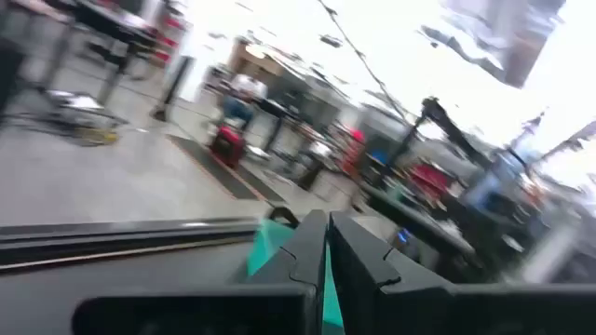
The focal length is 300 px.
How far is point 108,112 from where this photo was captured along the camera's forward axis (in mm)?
2669

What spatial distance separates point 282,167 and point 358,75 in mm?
1469

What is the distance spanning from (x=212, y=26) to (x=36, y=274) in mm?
4242

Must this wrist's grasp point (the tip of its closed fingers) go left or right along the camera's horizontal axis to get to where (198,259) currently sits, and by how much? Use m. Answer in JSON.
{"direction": "left", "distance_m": 0.132}

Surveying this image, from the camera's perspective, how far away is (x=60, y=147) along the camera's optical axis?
6.266 ft

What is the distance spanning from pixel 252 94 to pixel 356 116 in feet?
4.29

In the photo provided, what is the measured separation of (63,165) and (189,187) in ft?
2.46

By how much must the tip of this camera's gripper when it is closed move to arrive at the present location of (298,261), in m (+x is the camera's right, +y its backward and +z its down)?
(-0.011, 0.042, 0.001)

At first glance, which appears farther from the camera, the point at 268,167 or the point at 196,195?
the point at 268,167

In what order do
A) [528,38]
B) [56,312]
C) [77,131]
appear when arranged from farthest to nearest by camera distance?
[528,38] > [77,131] > [56,312]

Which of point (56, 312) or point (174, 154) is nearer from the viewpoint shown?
point (56, 312)

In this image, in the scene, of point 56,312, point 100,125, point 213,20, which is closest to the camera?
point 56,312

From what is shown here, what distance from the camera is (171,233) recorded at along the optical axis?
0.38 metres

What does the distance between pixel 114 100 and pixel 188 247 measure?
3.23 m

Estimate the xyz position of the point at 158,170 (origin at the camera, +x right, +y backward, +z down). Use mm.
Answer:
(-1045, -2214, 4)

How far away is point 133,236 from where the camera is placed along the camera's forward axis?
1.120 feet

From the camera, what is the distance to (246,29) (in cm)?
400.5

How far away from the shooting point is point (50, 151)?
182.6 cm

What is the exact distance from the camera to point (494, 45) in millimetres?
3079

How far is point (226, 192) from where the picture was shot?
7.827 ft

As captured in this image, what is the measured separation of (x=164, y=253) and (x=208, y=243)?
0.06 metres

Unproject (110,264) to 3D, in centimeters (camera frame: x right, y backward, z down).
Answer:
(-18.6, -29.2, 9.3)

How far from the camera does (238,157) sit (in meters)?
3.16

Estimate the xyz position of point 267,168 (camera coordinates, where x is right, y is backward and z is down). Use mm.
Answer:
(-366, -3364, -15)

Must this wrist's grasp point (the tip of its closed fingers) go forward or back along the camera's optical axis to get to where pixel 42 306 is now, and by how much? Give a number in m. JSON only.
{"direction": "forward", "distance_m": 0.119}

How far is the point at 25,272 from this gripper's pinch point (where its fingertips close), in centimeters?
28.3

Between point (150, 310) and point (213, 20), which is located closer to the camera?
point (150, 310)
